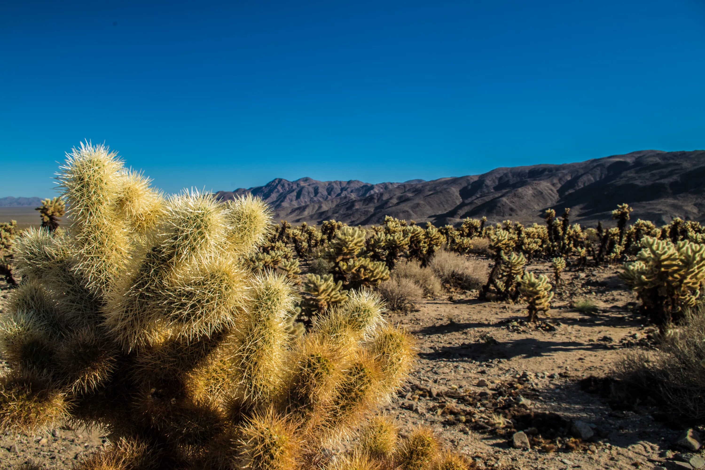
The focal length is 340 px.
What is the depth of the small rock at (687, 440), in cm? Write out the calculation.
Opposite edges: (680, 435), (701, 446)
True size ≈ 27.1 cm
Apparent size = √((701 - 680)² + (446 - 435)²) = 24 px
Depth = focal length × true size / apparent size = 340 × 27.1 / 24 = 383.9 cm
